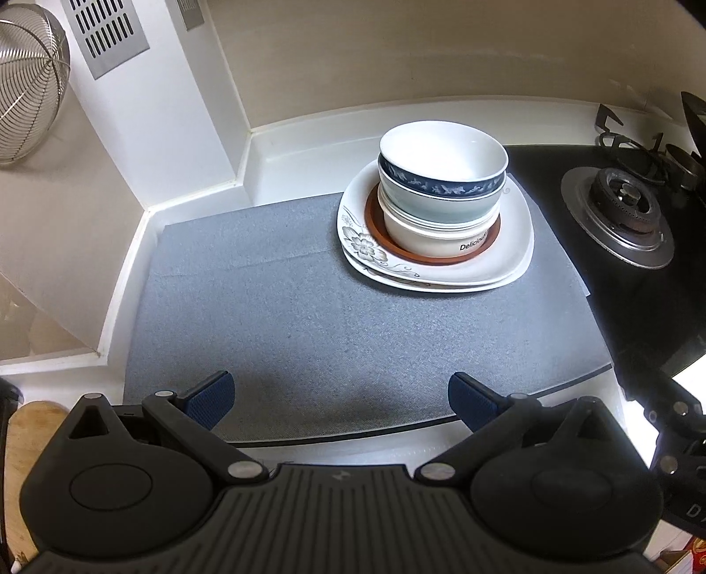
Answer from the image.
Locate the grey mat and estimate the distance from the camera (centimeters). (309, 318), 31.0 cm
Locate a white pillar with one point. (146, 110)
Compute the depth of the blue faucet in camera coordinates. I don't see any blue faucet in this image.
